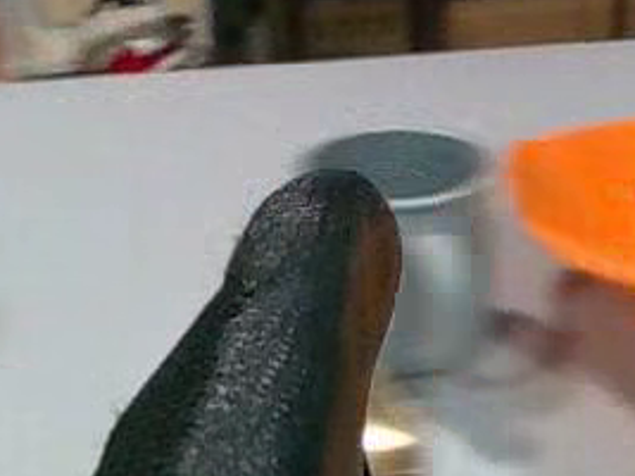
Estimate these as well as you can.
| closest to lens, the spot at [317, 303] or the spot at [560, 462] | spot at [317, 303] |
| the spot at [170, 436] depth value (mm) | 65 |
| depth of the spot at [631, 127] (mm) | 483 |
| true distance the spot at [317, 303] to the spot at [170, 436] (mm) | 15 |
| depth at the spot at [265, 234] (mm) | 83 |
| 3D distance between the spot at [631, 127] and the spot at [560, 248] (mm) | 149 |
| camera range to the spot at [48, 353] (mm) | 435 |
